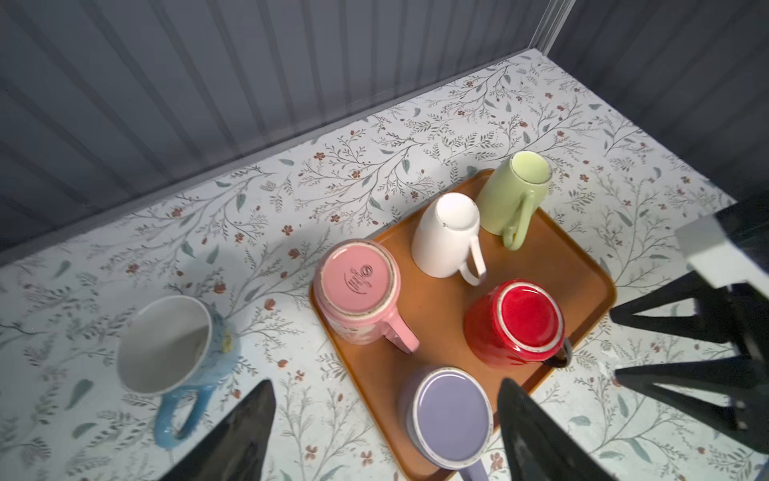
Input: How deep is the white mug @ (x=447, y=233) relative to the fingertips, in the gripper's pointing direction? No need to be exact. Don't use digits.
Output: Two hundred twenty millimetres
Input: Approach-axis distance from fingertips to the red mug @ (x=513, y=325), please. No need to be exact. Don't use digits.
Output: One hundred fifty-two millimetres
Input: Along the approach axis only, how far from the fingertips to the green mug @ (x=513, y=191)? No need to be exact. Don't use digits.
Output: Two hundred eighty-two millimetres
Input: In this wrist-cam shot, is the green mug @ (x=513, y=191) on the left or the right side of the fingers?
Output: Right
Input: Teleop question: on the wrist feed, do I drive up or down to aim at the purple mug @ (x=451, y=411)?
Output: Down
